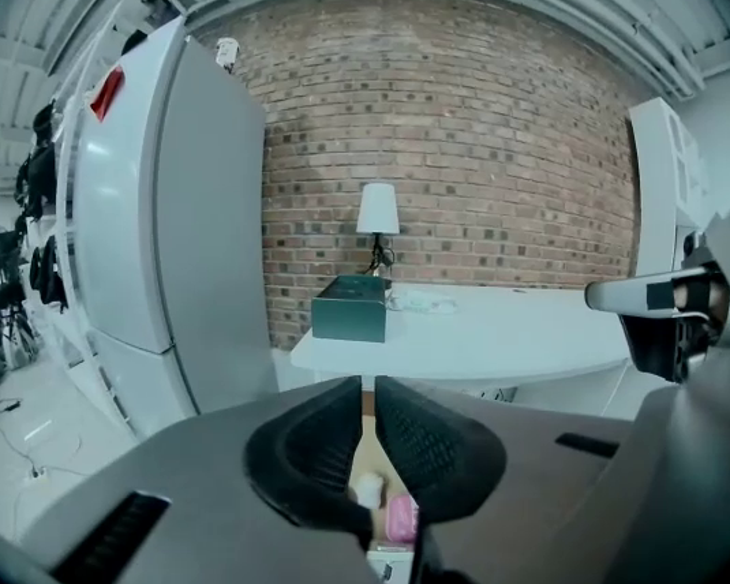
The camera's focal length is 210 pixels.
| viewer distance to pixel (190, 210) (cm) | 43.1 |
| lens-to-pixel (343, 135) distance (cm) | 74.9 |
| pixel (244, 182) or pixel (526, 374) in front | pixel (526, 374) |
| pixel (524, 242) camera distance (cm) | 81.3 |
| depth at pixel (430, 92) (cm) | 66.3 |
